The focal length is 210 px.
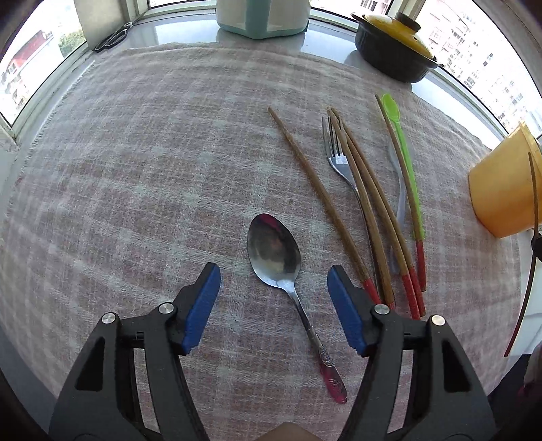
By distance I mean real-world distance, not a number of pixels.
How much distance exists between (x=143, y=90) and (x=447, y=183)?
0.396 meters

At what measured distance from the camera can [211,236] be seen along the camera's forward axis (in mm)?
143

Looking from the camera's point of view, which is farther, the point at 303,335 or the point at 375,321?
the point at 303,335

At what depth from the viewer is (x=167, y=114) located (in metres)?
0.175

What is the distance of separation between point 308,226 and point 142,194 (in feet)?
0.444

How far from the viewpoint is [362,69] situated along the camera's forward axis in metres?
0.253

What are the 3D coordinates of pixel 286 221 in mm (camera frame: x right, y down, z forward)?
(11, 5, 153)

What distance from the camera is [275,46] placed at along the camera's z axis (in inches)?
9.41

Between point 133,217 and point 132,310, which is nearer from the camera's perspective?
point 132,310

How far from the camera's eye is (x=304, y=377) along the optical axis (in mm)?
116

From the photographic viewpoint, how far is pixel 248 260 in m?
0.140

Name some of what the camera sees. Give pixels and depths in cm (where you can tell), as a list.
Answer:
- clear plastic spoon [400,204]
- green plastic spoon [391,108]: 19.6 cm
- metal spoon [275,253]: 14.2 cm
- fork [339,163]: 17.5 cm

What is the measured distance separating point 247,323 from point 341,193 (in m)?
0.124

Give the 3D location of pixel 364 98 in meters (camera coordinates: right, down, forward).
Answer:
(0.117, -0.147, 0.218)

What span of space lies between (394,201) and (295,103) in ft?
0.461

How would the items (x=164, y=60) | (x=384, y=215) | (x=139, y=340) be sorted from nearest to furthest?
(x=139, y=340), (x=384, y=215), (x=164, y=60)

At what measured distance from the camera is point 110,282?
11.9 centimetres

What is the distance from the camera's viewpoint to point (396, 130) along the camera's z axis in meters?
0.189
